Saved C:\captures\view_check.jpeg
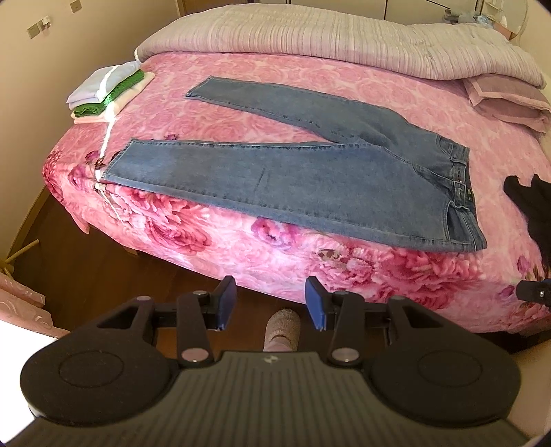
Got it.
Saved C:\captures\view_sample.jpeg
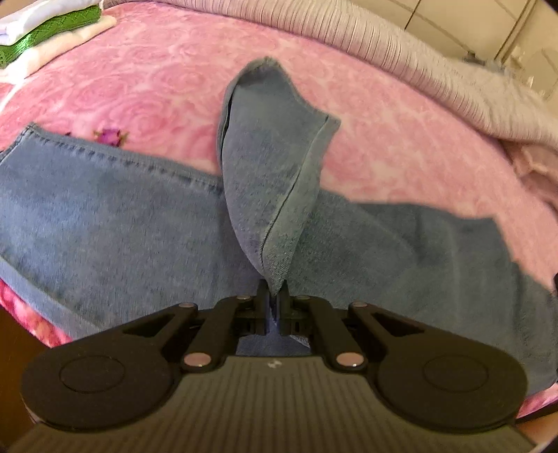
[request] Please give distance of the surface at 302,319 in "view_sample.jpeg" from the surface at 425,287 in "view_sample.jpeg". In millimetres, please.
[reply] 186 millimetres
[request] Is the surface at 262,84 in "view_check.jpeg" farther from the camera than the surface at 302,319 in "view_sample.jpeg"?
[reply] Yes
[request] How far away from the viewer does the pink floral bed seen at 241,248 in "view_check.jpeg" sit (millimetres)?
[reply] 557 millimetres
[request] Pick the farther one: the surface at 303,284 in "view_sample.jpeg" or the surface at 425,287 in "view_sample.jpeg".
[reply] The surface at 425,287 in "view_sample.jpeg"
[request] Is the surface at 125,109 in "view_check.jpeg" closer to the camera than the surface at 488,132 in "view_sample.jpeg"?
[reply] No
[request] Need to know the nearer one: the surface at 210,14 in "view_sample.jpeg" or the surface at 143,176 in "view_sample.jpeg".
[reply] The surface at 143,176 in "view_sample.jpeg"
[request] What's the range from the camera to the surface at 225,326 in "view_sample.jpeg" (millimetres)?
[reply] 82 millimetres
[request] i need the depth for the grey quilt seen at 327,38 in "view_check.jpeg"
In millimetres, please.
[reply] 795 millimetres
